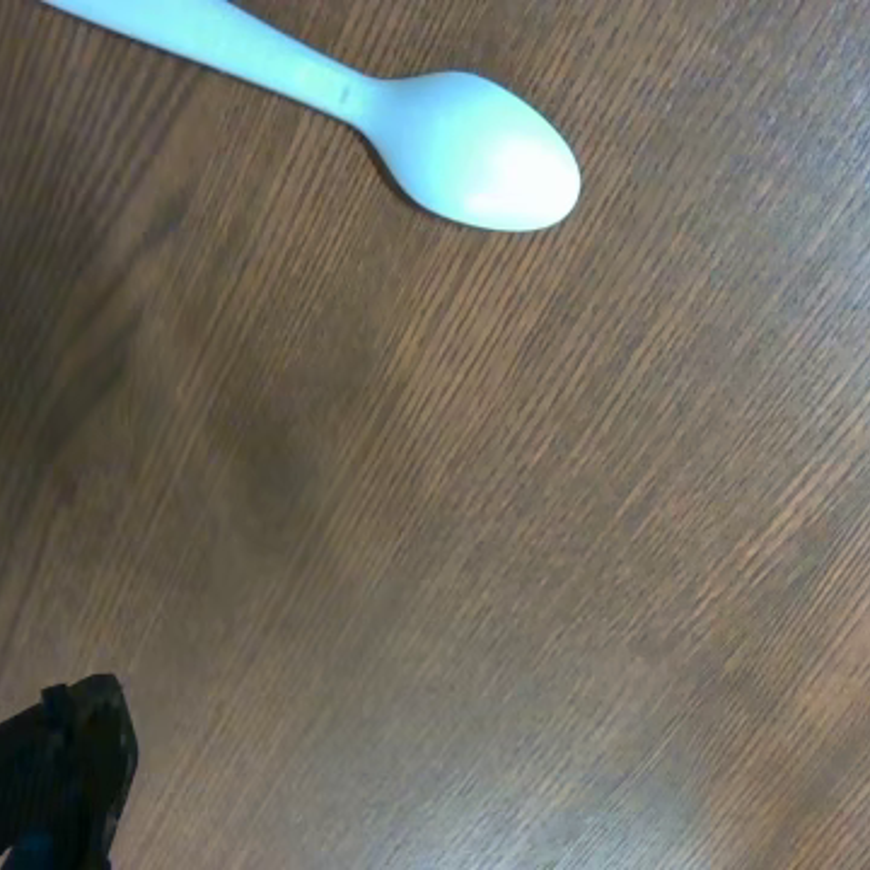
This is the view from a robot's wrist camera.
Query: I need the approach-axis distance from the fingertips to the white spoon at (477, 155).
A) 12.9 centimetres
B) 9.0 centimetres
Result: A) 12.9 centimetres
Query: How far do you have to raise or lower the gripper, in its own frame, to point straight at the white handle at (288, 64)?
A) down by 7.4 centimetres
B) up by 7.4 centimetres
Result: B) up by 7.4 centimetres
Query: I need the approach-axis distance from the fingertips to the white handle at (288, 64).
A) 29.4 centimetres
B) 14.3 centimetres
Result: B) 14.3 centimetres
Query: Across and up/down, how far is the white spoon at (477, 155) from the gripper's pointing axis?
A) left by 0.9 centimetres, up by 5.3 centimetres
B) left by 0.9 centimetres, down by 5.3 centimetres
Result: A) left by 0.9 centimetres, up by 5.3 centimetres
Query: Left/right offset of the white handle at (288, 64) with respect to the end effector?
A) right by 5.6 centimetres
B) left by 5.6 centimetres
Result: B) left by 5.6 centimetres
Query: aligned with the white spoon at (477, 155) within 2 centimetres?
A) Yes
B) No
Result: B) No
